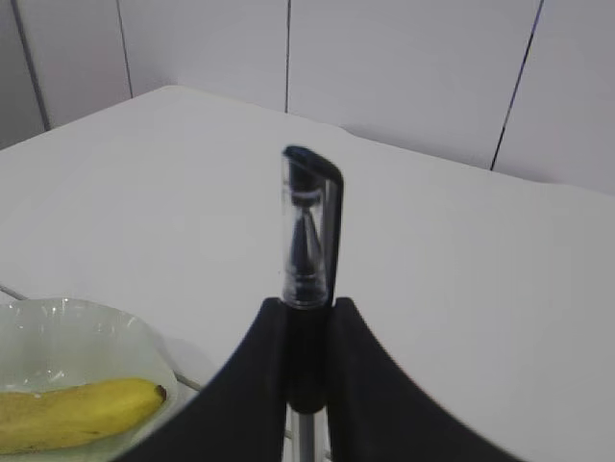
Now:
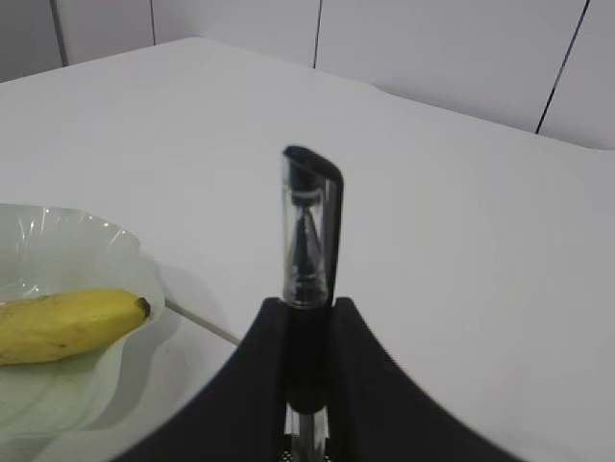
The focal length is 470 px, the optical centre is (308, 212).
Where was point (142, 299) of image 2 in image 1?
[159, 387]
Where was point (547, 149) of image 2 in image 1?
[500, 186]
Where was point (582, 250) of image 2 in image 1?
[530, 289]
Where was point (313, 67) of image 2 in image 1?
[285, 112]
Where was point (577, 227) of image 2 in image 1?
[526, 266]
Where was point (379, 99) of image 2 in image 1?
[348, 142]
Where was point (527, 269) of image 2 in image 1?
[483, 311]
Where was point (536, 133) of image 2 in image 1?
[491, 170]
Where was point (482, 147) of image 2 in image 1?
[443, 188]
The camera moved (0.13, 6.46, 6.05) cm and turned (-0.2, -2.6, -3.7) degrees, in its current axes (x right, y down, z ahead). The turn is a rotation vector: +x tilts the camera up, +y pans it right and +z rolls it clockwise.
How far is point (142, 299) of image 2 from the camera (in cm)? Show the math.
Same point in image 1: (159, 387)
Lens distortion: small
With the camera's turn undone = (159, 387) rotated by (0.2, 2.6, 3.7) degrees = (172, 374)
Shift in y = 374 - 299 = 75 px
Pixels from centre = 374 - 212 = 162 px
Depth = (focal length * move down - pixels from centre * move ahead) / shift = (470 * 6.46 - 162 * 6.05) / 75 = (3036.2 - 980.1) / 75 = 2056.1 / 75 = 27.4 cm
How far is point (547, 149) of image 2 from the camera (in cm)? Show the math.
Same point in image 1: (500, 186)
Lens distortion: small
With the camera's turn undone = (500, 186) rotated by (0.2, 2.6, 3.7) degrees = (527, 197)
Shift in y = 197 - 149 = 48 px
Pixels from centre = 197 - 212 = -15 px
Depth = (focal length * move down - pixels from centre * move ahead) / shift = (470 * 6.46 - (-15) * 6.05) / 48 = (3036.2 - (-90.75)) / 48 = 3126.95 / 48 = 65.1 cm
